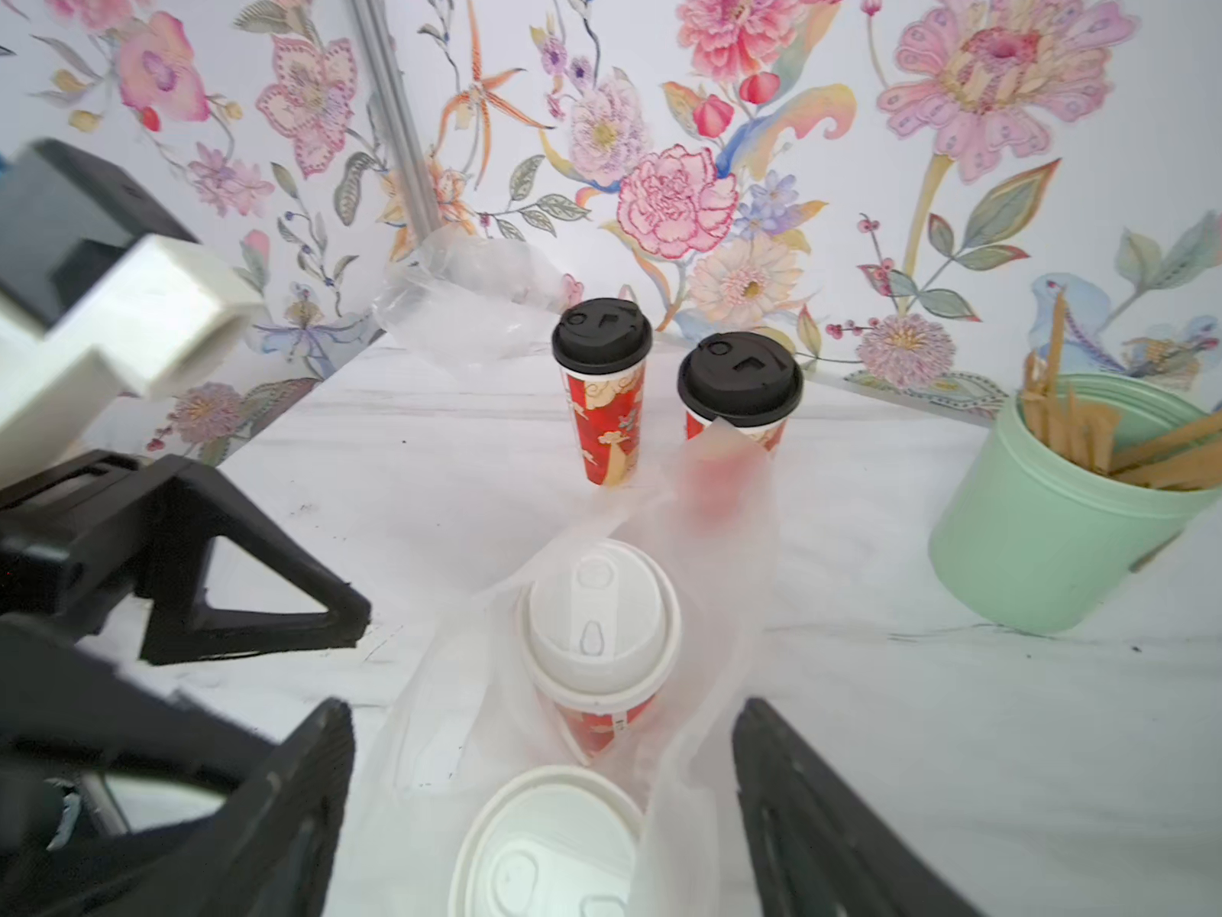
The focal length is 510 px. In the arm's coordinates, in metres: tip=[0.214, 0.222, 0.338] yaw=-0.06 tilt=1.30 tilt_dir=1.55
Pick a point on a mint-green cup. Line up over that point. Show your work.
Mint-green cup: at (1042, 533)
Where the gripper would land: (603, 890)
Error right in the image ≈ 0.299 m
Error up in the image ≈ 0.176 m
Image right, in the arm's axes = (cos(yaw), sin(yaw)) = (cos(-0.06), sin(-0.06)) = (0.998, -0.060)
Image up, in the arm's axes = (-sin(yaw), cos(yaw)) = (0.060, 0.998)
Move = error right · image right + error up · image up = 0.299 · (0.998, -0.060) + 0.176 · (0.060, 0.998) = (0.309, 0.158) m
Target = tip + move = (0.214, 0.222) + (0.309, 0.158) = (0.523, 0.380) m
Distance to move = √(0.309² + 0.158²) = 0.347 m
Already lined up (within 0.02 m)? 0.347 ≥ 0.02, so no
